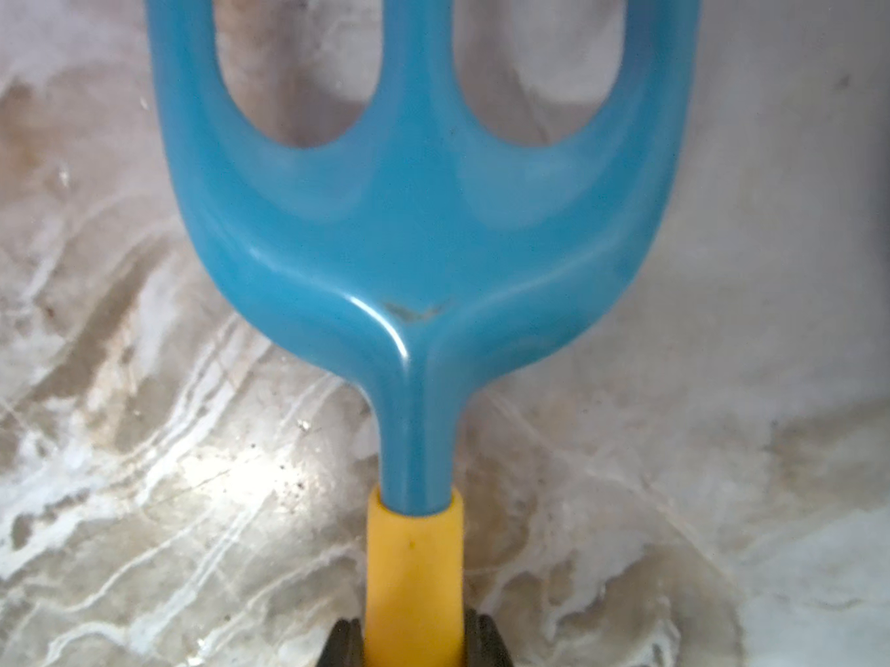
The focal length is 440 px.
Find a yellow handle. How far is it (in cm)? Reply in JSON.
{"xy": [413, 637], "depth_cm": 7.2}
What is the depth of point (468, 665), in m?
0.08
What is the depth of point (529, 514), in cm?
9.4
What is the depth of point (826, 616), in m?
0.10
